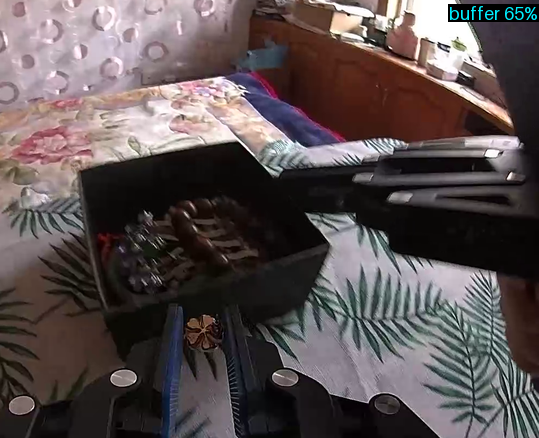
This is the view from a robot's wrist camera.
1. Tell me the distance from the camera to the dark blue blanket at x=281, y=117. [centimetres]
116.5
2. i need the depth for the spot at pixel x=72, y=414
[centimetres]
5.5
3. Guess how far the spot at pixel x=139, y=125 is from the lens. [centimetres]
100.1
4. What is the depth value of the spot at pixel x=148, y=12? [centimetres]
159.0
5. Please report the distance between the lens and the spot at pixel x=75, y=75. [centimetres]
157.0
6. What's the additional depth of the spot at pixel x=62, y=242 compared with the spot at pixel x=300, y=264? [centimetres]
4.3
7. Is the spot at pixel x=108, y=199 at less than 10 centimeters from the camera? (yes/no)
No
